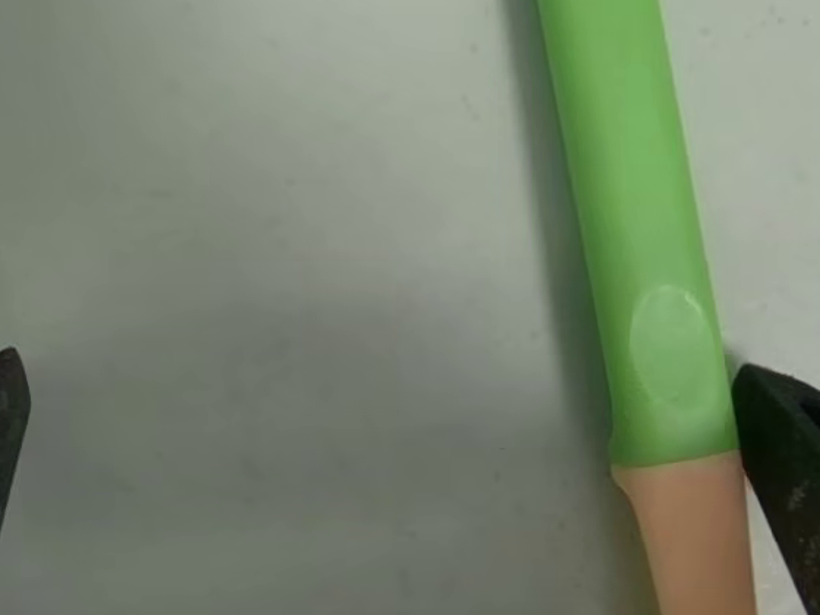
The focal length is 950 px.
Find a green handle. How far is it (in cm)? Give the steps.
Position in the image: (599, 5)
Endpoints: (571, 179), (687, 161)
Span in the image = sqrt((687 - 571)^2 + (179 - 161)^2) = 117 px
Actual span: about 1.4 cm
Distance = focal length * actual span / span in the image = 950 * 1.4 / 117 = 11.4 cm
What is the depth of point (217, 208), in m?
0.133
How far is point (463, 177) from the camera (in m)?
0.131
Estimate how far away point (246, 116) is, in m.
0.132
